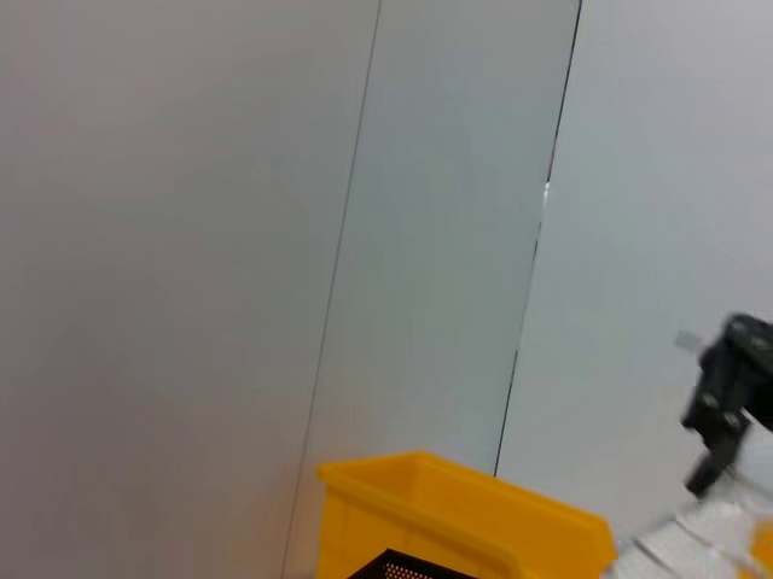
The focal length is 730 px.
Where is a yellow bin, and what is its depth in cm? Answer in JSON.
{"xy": [489, 542], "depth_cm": 48.3}
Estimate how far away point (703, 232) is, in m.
0.866
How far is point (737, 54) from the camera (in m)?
0.862
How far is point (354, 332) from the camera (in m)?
0.659
